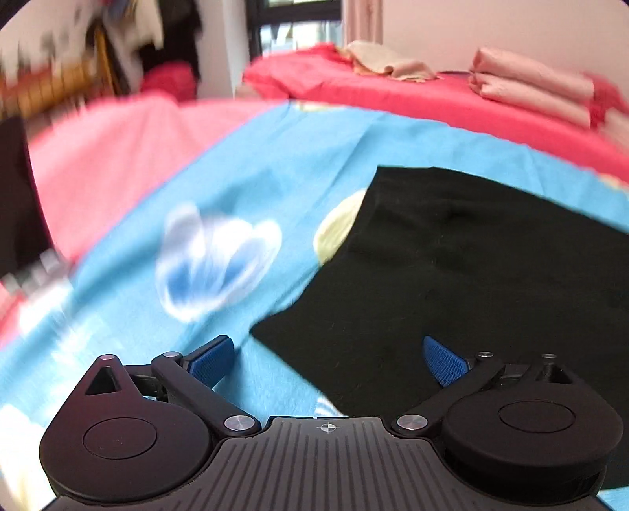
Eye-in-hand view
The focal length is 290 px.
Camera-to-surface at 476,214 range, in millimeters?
253
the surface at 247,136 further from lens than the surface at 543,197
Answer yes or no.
yes
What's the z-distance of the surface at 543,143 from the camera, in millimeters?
645
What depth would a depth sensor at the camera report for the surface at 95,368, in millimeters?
74
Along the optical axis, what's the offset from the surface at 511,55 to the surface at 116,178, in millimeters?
-307
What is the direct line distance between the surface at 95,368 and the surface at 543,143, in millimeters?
1018
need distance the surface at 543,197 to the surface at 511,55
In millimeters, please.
789
